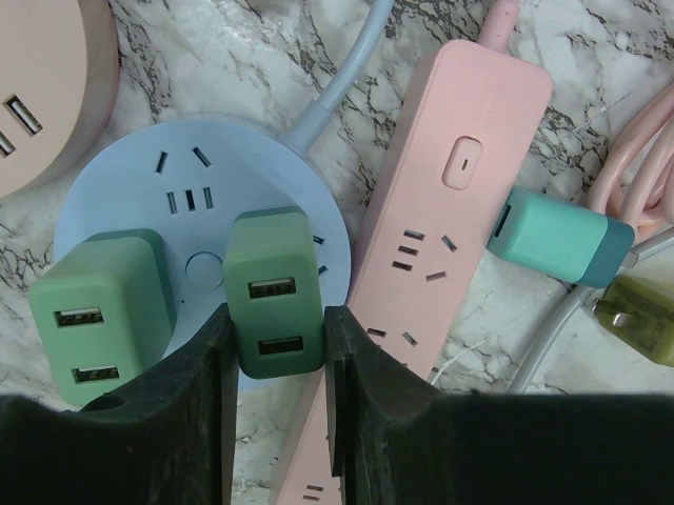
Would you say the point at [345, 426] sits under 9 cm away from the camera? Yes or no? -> yes
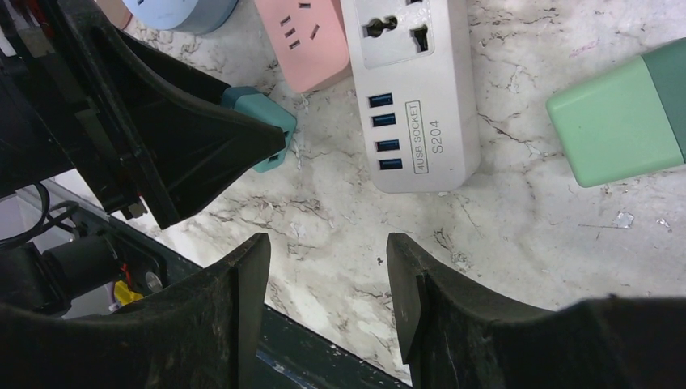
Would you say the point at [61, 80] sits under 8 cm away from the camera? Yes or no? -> no
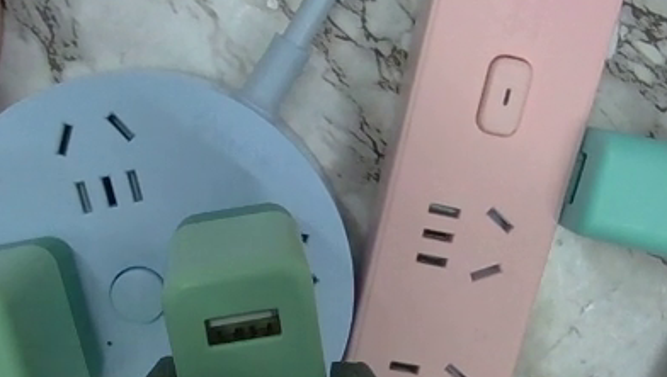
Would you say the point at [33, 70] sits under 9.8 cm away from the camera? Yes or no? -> no
